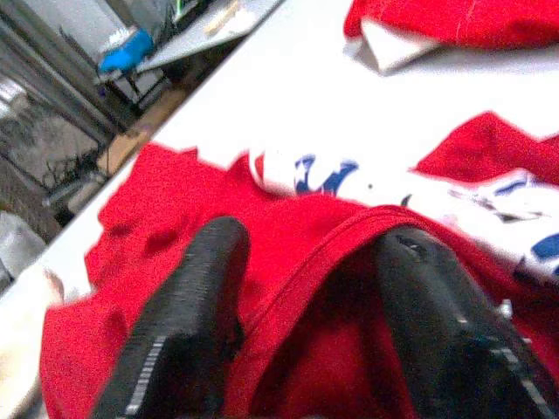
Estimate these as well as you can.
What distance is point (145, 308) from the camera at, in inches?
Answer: approximately 2.5 in
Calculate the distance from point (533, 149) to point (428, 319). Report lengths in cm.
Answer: approximately 12.6 cm
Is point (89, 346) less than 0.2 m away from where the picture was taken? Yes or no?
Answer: yes
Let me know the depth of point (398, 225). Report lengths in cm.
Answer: approximately 8.8 cm
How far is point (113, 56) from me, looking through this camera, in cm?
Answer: approximately 127.6 cm
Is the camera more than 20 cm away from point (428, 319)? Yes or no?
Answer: no
